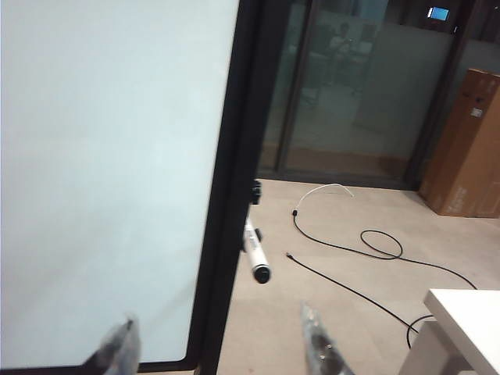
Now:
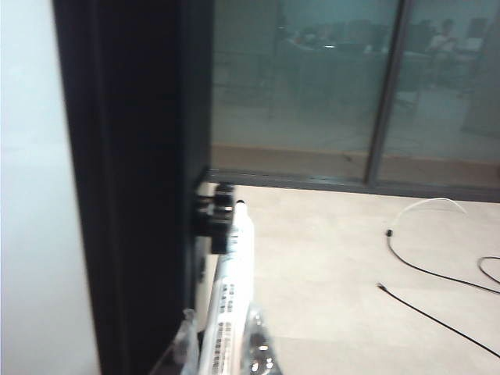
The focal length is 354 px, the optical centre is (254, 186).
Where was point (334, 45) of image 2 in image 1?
hidden
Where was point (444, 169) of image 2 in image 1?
[338, 160]
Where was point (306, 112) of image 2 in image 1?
hidden
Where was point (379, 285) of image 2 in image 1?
[287, 254]
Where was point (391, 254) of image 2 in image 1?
[296, 230]
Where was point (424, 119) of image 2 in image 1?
[323, 117]
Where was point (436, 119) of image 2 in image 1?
[332, 117]
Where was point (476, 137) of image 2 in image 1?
[362, 134]
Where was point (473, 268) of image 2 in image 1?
[357, 239]
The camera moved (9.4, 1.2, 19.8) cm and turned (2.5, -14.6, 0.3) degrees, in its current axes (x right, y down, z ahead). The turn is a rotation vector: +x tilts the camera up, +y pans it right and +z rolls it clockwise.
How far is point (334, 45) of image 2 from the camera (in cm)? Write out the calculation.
Same point in image 1: hidden, so can't triangulate
Depth by eye ≈ 185.2 cm
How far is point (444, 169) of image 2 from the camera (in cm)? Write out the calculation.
Same point in image 1: (338, 160)
Lens distortion: small
Corrected for the turn = (338, 160) rotated by (-2.5, 14.6, -0.3) degrees = (441, 173)
Parallax in y = 173 - 169 = 4 px, too small to triangulate
Depth by eye ≈ 214.4 cm
